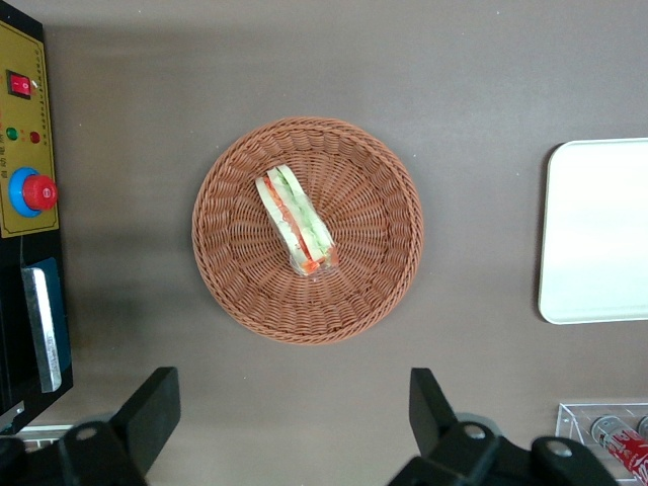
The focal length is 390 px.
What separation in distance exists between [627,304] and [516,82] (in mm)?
368

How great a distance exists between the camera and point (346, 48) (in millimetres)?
506

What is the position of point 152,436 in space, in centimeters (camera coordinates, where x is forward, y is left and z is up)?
(12.6, 5.6, -6.1)

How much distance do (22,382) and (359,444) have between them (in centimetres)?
46.8

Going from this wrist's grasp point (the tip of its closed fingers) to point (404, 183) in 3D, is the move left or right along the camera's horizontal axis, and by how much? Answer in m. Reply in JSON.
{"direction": "right", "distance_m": 0.109}

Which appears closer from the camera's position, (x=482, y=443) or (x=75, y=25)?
(x=482, y=443)

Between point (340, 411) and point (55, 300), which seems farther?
point (340, 411)

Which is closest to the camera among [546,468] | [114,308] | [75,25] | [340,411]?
[546,468]

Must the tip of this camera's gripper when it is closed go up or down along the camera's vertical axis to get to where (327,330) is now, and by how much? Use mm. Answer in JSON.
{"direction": "down", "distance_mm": 59}

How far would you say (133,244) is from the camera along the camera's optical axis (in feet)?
1.803

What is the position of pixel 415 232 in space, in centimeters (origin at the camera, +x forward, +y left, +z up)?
(49.9, -11.3, 2.0)

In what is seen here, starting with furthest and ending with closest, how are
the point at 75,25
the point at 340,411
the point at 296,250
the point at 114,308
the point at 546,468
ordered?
the point at 340,411
the point at 114,308
the point at 75,25
the point at 296,250
the point at 546,468

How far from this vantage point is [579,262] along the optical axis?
56.8cm

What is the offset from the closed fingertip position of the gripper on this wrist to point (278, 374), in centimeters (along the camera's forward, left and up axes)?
(43.1, 6.0, -13.8)

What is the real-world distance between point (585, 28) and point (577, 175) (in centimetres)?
18.8

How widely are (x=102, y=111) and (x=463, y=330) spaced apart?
23.22 inches

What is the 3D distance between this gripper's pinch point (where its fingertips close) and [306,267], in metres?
0.284

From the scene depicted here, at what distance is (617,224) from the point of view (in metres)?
0.559

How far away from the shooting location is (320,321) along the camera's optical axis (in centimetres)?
54.3

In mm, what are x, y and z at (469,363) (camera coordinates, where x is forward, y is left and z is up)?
(600, -219, -177)

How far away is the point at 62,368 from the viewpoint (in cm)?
51.4

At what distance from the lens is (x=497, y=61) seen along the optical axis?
1.687 feet

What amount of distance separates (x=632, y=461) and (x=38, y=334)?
806 mm

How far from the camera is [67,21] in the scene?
493mm

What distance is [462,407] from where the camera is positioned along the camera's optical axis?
0.615m

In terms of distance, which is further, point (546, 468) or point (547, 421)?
point (547, 421)

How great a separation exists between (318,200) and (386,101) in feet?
0.522
